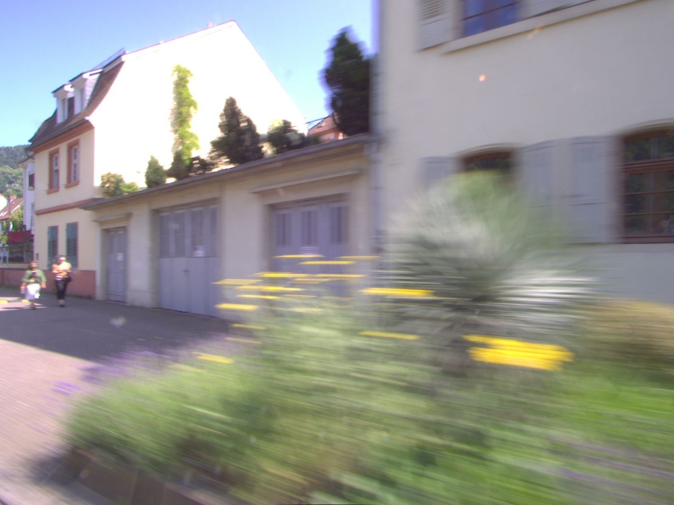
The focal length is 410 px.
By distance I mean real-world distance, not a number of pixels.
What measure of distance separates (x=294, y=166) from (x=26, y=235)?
32.8 m

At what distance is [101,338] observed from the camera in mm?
7983

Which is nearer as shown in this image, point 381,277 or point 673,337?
point 673,337

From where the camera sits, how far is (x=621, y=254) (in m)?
5.74

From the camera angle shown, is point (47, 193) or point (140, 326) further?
point (47, 193)

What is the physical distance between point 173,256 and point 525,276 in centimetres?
1214

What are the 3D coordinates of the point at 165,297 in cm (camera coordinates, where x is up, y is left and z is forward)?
(-141, 559, 1329)

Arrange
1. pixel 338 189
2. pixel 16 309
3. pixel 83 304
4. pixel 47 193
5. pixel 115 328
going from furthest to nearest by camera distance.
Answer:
pixel 47 193, pixel 83 304, pixel 16 309, pixel 115 328, pixel 338 189

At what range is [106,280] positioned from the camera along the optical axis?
1634 cm

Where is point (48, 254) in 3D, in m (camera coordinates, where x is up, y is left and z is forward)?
(-0.09, 14.21, 19.97)

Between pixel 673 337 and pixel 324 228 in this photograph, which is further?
pixel 324 228

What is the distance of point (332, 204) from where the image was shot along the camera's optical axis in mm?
8615

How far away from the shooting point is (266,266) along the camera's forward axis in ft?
31.7

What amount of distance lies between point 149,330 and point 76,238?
1190 centimetres

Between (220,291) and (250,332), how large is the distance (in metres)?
2.37

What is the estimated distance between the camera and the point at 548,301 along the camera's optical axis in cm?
228

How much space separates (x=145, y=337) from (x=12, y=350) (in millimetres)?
2157

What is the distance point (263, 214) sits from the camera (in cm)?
975

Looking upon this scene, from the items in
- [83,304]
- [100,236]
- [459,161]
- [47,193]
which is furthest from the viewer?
[47,193]

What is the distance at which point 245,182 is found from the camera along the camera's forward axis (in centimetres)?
1024

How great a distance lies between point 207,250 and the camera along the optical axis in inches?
460

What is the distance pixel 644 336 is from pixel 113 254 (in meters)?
17.2

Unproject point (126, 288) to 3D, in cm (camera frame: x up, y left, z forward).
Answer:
(-130, 794, 1534)
